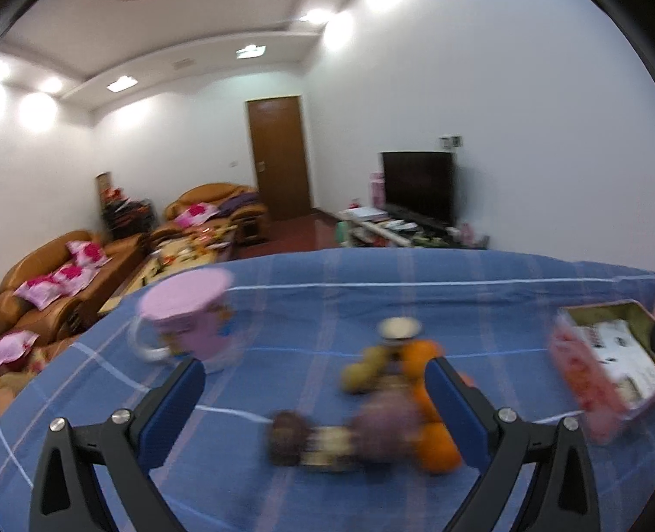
**Estimate the distance between the camera and the fruits near (408, 403). Use feet.**
0.5 feet.

**I'm trying to figure out how much farther back the surface at (208, 144) is than the surface at (532, 250). Any idea? Use feet.**
8.1 feet.

**how far away is the surface at (319, 350) from the camera in this shot
Use feet.**
0.8 feet.

**Measure the surface at (532, 250) to the fruits near (408, 403), straight line. Use feet.**
4.4 feet.

**Hey, which is nearer the camera, the surface at (267, 224) or the surface at (373, 215)?**
The surface at (373, 215).

**what depth is the surface at (217, 87) at
Use feet.**
10.7 feet.

